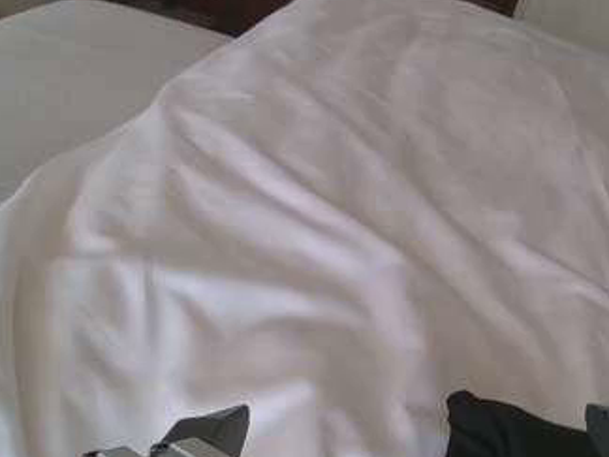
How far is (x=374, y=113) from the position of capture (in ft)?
2.350

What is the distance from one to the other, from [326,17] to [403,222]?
655mm

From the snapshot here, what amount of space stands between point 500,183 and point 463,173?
0.034 metres

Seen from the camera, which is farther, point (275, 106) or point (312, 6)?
point (312, 6)

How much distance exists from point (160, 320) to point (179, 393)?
0.044 metres

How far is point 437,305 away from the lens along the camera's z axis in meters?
0.416

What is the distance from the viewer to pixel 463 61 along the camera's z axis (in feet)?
3.272

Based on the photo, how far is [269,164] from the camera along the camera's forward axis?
0.522 metres

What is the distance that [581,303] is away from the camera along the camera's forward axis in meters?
0.459

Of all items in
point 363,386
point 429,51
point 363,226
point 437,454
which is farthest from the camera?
point 429,51

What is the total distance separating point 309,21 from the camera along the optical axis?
1.034 metres

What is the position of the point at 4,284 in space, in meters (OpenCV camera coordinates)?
(-0.132, 0.025, 0.342)

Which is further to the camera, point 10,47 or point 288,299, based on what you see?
point 10,47

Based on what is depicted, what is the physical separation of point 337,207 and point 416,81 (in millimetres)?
435

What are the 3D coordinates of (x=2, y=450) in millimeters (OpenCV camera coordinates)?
(-105, 78, 268)

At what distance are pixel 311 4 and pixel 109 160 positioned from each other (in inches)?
27.96

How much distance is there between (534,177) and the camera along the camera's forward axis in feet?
2.155

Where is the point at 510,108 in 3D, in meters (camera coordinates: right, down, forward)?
(0.237, -0.138, 0.837)

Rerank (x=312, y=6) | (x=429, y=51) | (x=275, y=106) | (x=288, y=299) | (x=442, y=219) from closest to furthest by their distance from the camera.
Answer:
1. (x=288, y=299)
2. (x=442, y=219)
3. (x=275, y=106)
4. (x=429, y=51)
5. (x=312, y=6)

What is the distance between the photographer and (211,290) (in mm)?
382

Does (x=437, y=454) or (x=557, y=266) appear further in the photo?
(x=557, y=266)

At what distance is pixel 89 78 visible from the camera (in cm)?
112.2

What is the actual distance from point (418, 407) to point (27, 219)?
0.797 ft
